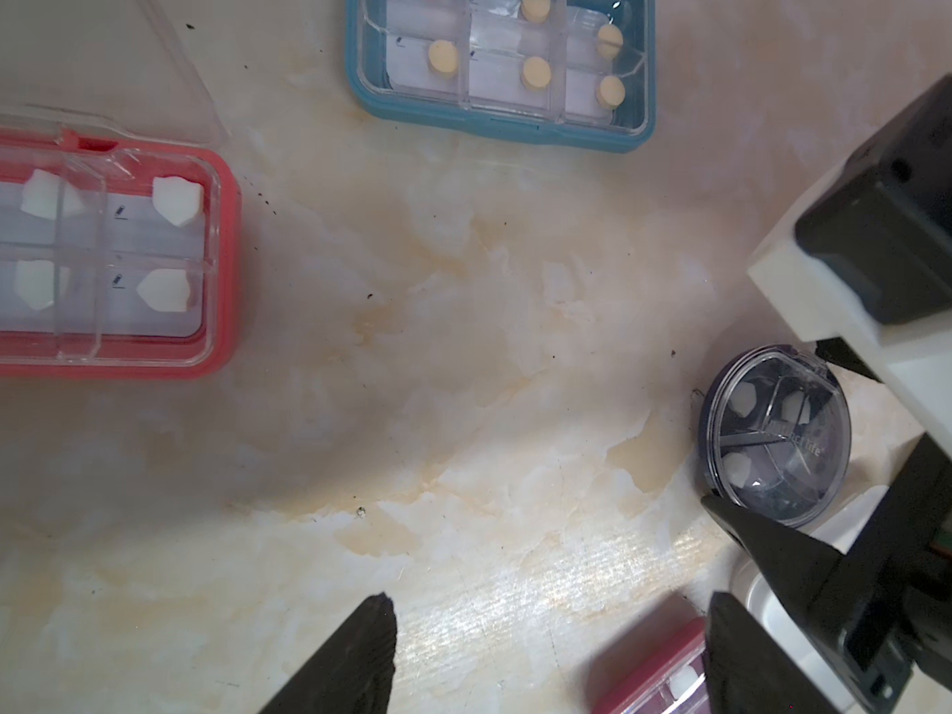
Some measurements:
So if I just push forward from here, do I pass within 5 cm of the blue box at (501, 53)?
nope
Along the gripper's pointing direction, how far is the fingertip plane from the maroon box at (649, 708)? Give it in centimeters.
4 cm
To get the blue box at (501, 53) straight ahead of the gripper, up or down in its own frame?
up
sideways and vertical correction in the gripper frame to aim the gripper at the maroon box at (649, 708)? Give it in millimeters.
42 mm to the right, 101 mm down
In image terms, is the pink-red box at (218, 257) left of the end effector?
yep
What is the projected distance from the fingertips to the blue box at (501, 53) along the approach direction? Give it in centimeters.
15 cm
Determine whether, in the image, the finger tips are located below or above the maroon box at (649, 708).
above
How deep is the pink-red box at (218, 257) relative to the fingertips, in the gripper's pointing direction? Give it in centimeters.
8 cm
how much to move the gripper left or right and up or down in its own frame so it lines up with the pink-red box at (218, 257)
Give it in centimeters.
10 cm to the left, 5 cm up
